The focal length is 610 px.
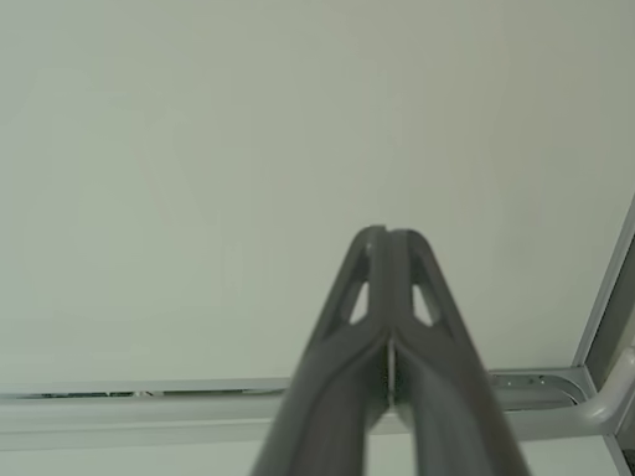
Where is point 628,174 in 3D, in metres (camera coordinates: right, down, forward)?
(0.366, -0.074, 0.680)

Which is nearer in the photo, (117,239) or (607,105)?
(607,105)

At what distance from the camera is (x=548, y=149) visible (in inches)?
25.95

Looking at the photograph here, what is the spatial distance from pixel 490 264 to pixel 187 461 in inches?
17.35

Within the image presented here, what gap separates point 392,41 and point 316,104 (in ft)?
0.335

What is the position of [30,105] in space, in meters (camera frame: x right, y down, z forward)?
(-0.281, -0.130, 0.609)

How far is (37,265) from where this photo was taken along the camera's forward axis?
2.388 feet

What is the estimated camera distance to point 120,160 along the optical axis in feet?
2.143

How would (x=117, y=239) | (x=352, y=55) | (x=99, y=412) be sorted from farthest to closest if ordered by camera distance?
(x=99, y=412), (x=117, y=239), (x=352, y=55)

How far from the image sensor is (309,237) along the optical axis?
28.80 inches

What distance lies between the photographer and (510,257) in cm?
75.7

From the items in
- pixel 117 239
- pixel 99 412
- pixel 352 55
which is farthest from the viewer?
pixel 99 412

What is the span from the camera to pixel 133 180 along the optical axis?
26.35 inches

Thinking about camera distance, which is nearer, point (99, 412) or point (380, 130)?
point (380, 130)

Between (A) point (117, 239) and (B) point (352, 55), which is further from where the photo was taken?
(A) point (117, 239)

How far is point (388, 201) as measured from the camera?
0.703m

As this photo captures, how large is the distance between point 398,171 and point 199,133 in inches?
8.73

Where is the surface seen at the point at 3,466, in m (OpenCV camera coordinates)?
(-0.362, 0.264, 0.743)

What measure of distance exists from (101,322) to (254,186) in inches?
10.96

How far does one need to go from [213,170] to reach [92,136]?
127mm

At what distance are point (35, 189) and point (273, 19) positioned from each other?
0.316m

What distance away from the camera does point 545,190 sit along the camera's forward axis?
0.694 m

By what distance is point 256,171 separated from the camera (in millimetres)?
673
